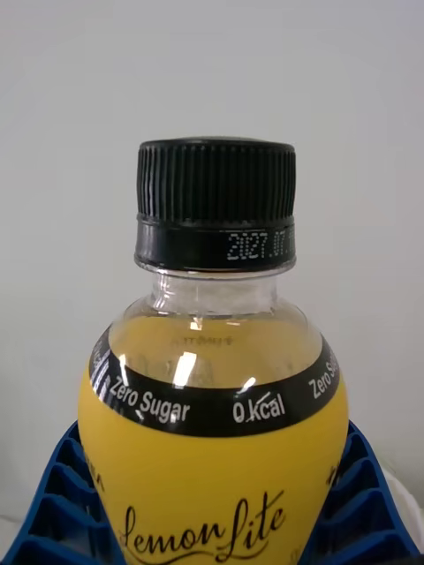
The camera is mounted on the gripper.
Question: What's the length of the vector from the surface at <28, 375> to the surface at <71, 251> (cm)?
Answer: 16.7

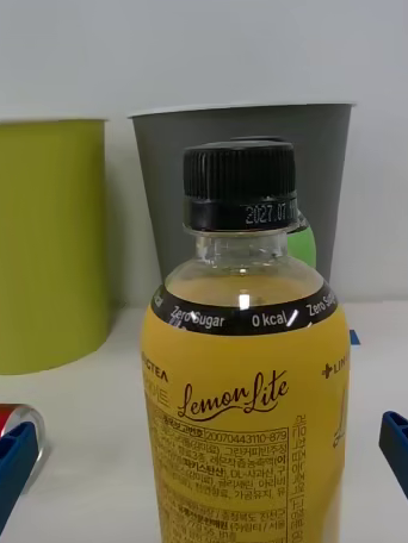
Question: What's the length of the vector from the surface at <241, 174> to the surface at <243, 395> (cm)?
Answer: 5.4

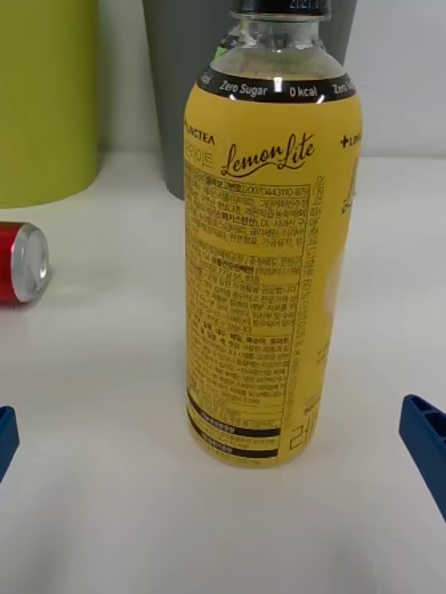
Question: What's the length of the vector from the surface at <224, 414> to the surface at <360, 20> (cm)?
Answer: 49.1

